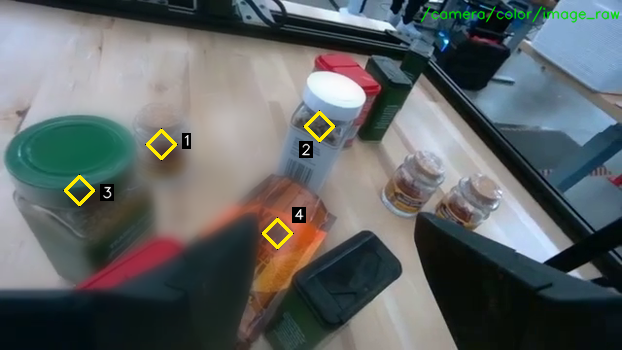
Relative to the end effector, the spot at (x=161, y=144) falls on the left.
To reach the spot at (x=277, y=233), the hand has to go left.
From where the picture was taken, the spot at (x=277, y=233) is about 23.4 cm away.
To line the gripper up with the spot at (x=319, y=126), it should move 0.4 cm left and 0.6 cm up.
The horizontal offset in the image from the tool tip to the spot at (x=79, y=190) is 10.0 cm left.
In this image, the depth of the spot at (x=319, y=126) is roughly 23.0 cm.
